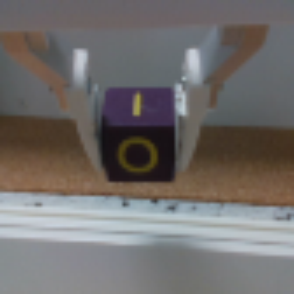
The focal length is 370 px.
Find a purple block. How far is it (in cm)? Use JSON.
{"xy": [138, 134], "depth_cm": 18.4}
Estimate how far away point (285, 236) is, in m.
0.241
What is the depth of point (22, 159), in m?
0.351
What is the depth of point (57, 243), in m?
0.229
